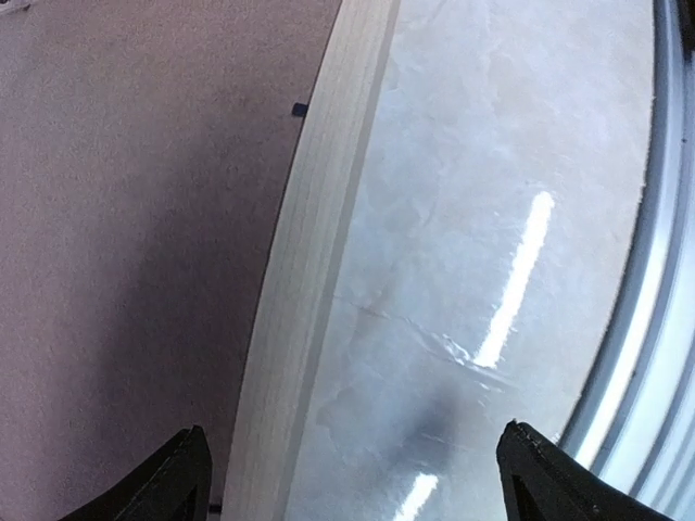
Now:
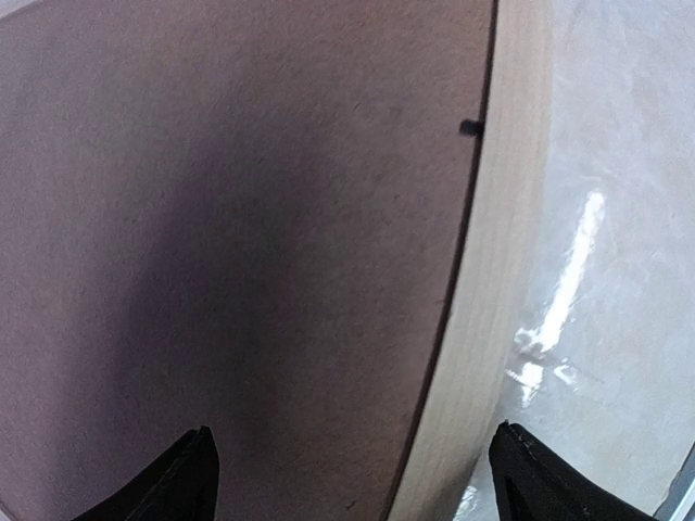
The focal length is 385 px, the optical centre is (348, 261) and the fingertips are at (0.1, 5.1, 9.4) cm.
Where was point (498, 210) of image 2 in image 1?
[312, 173]
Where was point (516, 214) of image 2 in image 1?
[327, 176]
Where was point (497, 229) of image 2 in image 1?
[309, 189]
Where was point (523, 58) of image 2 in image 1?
[354, 49]
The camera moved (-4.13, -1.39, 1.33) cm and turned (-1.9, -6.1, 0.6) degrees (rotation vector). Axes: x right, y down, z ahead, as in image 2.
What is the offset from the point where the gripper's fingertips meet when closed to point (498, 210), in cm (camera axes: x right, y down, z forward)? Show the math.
Same point in image 1: (312, 173)
Lens distortion: small
With the camera's turn undone = (312, 173) rotated by (1.9, 6.1, -0.6) degrees = (352, 160)
Disparity in x = 352 - 498 = -146 px
Pixels from centre = 352 - 348 = 4 px
Depth = (focal length × move right - pixels from centre × move ahead) / disparity = (385 × (-4.13) - 4 × 1.33) / (-146) = (-1590.05 - 5.32) / (-146) = -1595.37 / (-146) = 10.9 cm
Right of the camera ≈ 4.6 cm
Down from the camera ≈ -1.6 cm
From the fingertips = (right, down, depth) - fingertips = (4.6, -1.6, 10.9) - (0.1, 5.1, 9.4) = (4.5, -6.7, 1.5) cm
Between the fingers? no
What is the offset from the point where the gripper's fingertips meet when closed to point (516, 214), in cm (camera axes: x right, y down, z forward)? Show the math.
Same point in image 1: (327, 176)
Lens distortion: too large to triangulate
Depth by eye ≈ 10.9 cm
Right of the camera ≈ 5.1 cm
Down from the camera ≈ -1.4 cm
From the fingertips = (right, down, depth) - fingertips = (5.1, -1.4, 10.9) - (0.1, 5.1, 9.4) = (5.0, -6.5, 1.5) cm
Between the fingers? no
